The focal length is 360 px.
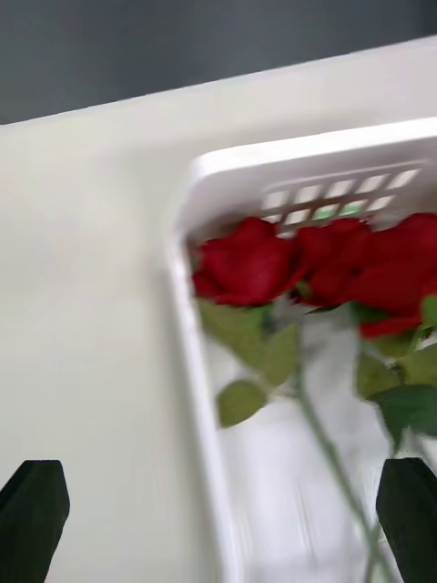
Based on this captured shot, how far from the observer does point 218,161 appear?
0.224 metres

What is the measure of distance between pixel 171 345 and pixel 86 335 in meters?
0.077

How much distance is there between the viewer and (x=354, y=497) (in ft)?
0.952

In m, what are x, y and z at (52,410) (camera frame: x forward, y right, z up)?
(0.309, -0.140, -0.102)

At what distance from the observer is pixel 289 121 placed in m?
0.350

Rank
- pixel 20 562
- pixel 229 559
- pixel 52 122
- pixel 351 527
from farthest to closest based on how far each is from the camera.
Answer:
pixel 52 122, pixel 351 527, pixel 229 559, pixel 20 562

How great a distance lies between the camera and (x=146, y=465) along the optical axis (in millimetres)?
302

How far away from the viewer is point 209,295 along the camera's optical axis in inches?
10.96

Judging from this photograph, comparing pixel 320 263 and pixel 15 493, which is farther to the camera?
pixel 320 263

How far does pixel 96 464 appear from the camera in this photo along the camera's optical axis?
30.2cm

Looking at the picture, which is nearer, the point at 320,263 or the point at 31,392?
the point at 320,263

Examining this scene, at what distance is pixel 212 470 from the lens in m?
0.266

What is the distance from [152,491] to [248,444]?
3.56 inches

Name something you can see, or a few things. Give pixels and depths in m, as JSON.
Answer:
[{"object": "red flowers", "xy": [300, 264], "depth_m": 0.264}]

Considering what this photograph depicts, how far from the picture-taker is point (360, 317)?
282 millimetres

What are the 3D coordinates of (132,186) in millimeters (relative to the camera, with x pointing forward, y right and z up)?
(340, -77, 101)

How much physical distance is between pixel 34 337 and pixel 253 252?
0.211 metres

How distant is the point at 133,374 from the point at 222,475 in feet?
0.364
